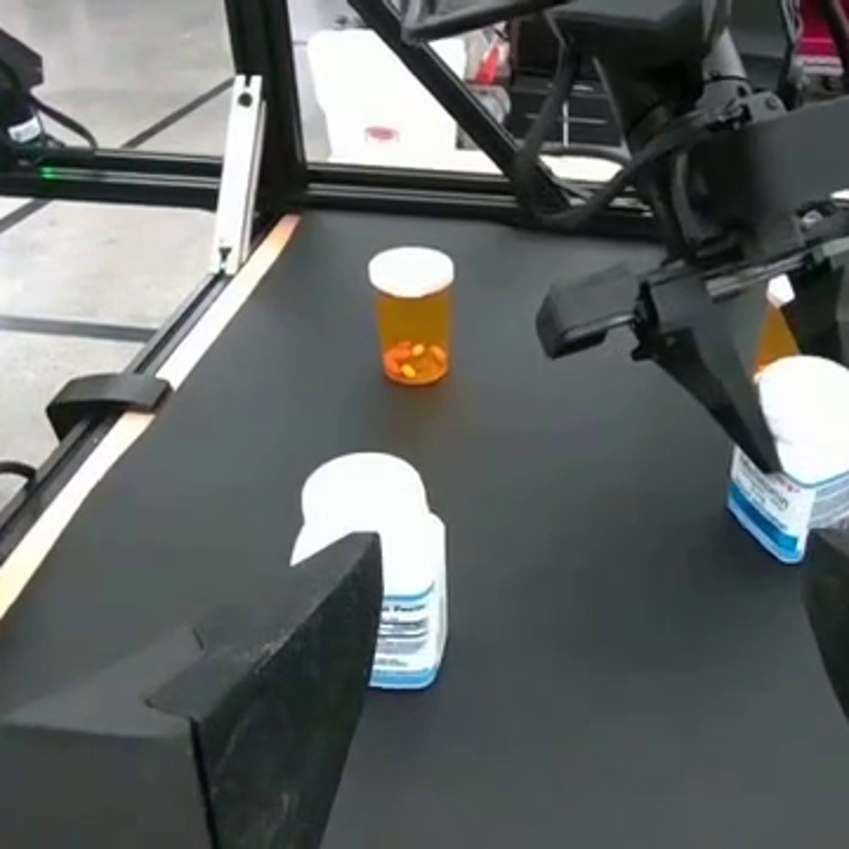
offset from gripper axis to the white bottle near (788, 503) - 10.2 cm to the right and 8.5 cm down
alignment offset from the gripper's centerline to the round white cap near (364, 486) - 6.1 cm to the left and 5.0 cm down
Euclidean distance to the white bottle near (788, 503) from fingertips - 23.2 cm
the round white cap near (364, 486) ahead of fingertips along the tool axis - 13.2 cm
